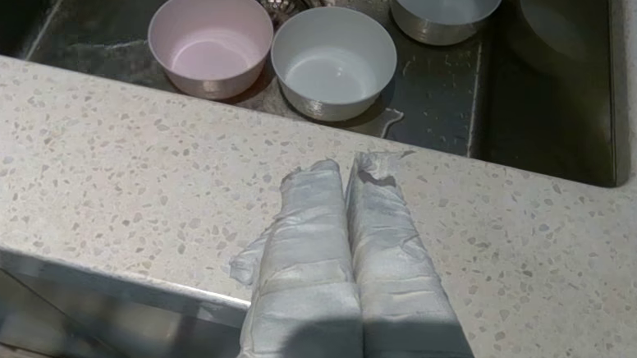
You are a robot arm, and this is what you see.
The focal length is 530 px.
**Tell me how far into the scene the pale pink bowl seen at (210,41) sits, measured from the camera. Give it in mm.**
roughly 574 millimeters

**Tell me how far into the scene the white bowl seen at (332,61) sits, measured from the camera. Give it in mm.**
roughly 575 millimeters

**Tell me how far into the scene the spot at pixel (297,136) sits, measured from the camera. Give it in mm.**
roughly 266 millimeters

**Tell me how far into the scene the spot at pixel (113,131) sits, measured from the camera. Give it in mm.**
roughly 260 millimeters

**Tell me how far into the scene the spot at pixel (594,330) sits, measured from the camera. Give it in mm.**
roughly 229 millimeters

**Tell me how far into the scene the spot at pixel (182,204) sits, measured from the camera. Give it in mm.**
roughly 244 millimeters

